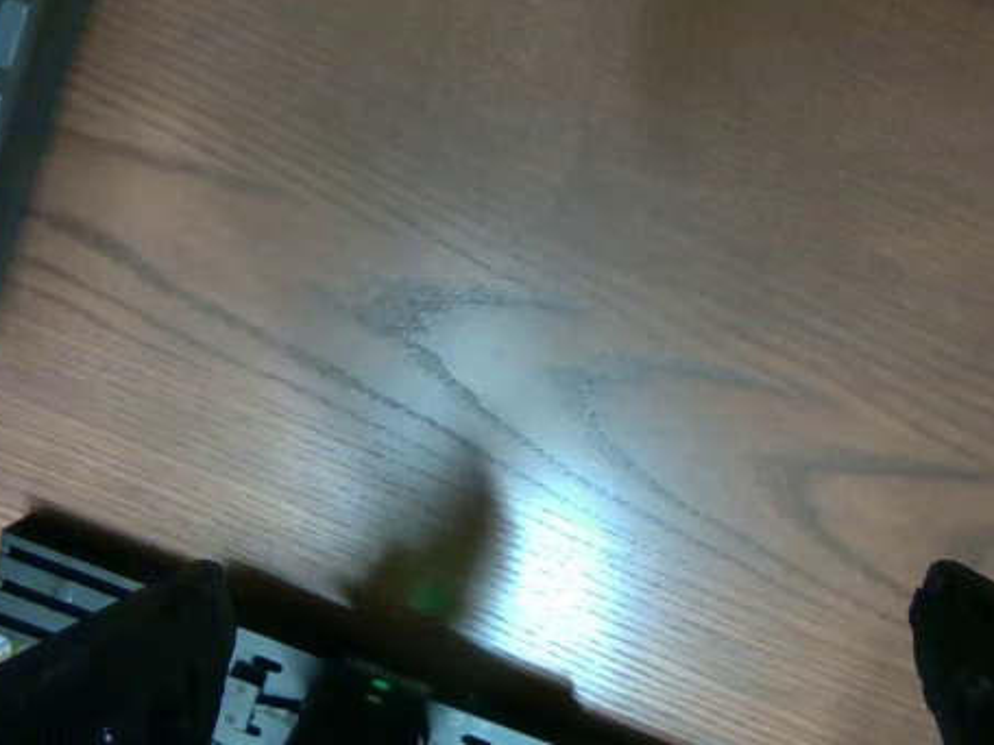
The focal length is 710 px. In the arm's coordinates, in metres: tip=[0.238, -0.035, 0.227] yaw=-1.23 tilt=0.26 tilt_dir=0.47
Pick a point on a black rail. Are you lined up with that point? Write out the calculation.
Black rail: at (81, 582)
Spot straight below the gripper: (580, 325)
Error right in the picture ≈ -0.249 m
Error up in the picture ≈ -0.134 m
Picture right, in the arm's axes = (cos(yaw), sin(yaw)) = (cos(-1.23), sin(-1.23)) = (0.334, -0.942)
Picture up, in the arm's axes = (-sin(yaw), cos(yaw)) = (0.942, 0.334)
Move = error right × picture right + error up × picture up = -0.249 × (0.334, -0.942) + (-0.134) × (0.942, 0.334) = (-0.209, 0.190) m
Goal = tip + move = (0.238, -0.035) + (-0.209, 0.190) = (0.029, 0.155) m
Length of the move = √((-0.209)² + 0.190²) = 0.282 m
Lined up (within 0.02 m)? 0.282 ≥ 0.02, so no
